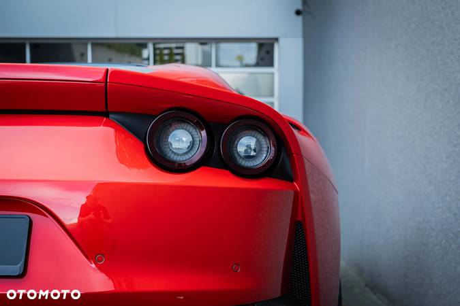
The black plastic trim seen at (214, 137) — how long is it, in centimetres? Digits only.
43
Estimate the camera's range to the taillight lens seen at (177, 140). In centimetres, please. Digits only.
160
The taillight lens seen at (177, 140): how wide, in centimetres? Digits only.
14
